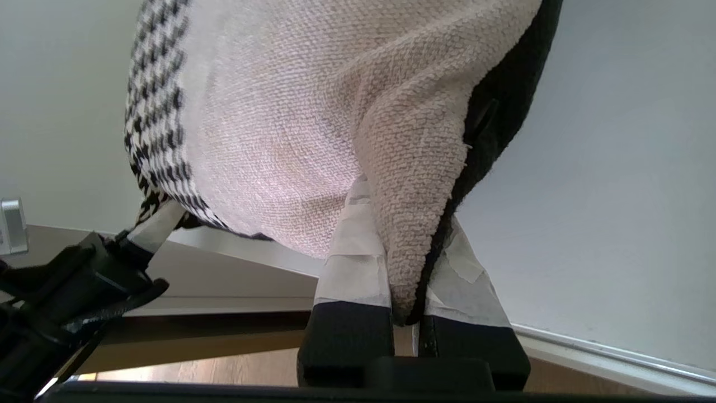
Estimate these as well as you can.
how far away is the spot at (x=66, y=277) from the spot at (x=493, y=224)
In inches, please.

That's roughly 23.6 inches.

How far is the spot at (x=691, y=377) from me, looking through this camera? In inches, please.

Depth: 18.0 inches.

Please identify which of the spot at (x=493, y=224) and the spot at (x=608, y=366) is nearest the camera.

The spot at (x=608, y=366) is nearer the lens.

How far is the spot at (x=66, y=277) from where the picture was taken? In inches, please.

That's 12.4 inches.

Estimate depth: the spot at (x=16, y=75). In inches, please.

15.8 inches or so.

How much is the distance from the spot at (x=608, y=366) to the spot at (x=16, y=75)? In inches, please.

About 33.2 inches apart.

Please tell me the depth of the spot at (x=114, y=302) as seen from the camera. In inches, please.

That's 13.0 inches.

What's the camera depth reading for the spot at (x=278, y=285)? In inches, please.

Roughly 27.7 inches from the viewpoint.

